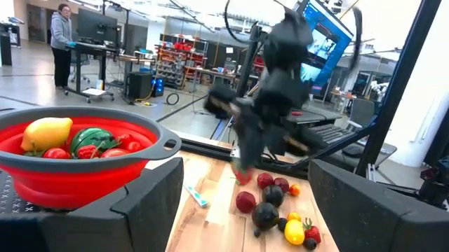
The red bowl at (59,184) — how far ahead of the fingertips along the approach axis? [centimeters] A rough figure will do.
9 centimeters
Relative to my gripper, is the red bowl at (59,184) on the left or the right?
left
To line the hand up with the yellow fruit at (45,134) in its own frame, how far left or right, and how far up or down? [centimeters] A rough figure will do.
24 centimeters to the left, then 5 centimeters down
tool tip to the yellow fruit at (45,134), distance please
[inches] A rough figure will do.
12 inches
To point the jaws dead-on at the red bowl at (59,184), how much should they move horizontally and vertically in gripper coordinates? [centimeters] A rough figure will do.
17 centimeters to the left, then 7 centimeters down
